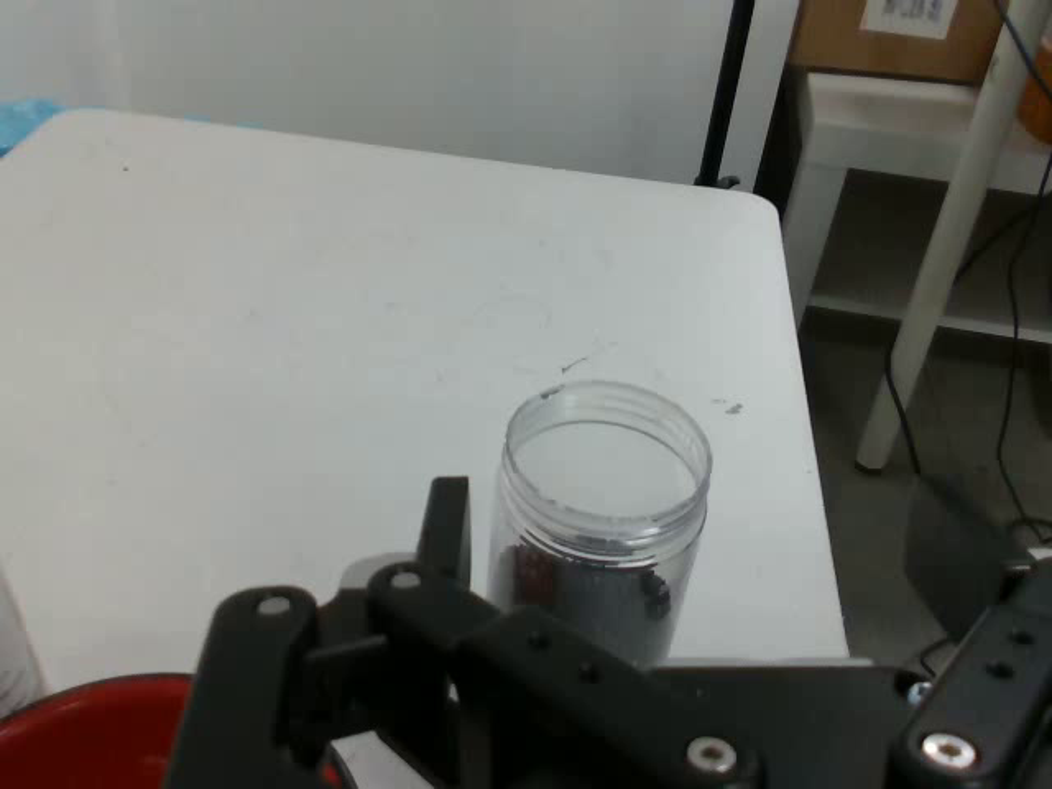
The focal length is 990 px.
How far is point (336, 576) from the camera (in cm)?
47.0
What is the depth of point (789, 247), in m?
1.263
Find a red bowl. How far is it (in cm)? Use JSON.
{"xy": [101, 735], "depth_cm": 34.8}
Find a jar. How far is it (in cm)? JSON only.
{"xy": [600, 500], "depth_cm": 29.8}
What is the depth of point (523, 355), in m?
0.616
